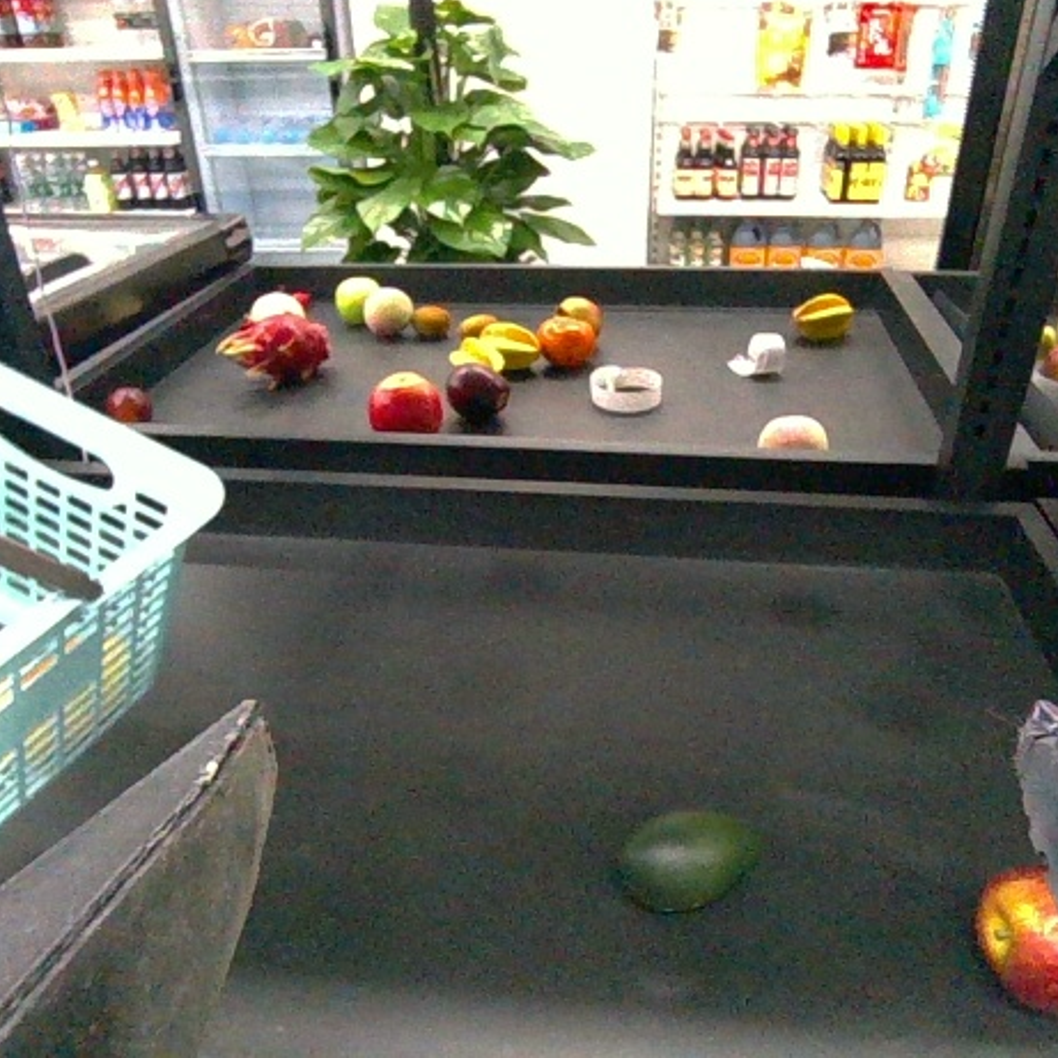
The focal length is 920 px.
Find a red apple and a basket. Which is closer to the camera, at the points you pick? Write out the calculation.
Red apple: at (402, 402), depth ≈ 113.9 cm
Basket: at (10, 673), depth ≈ 44.0 cm
Depths: 44.0 < 113.9
Closer: basket
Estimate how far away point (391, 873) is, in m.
0.608
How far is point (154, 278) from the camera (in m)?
1.395
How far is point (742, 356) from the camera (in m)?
1.404
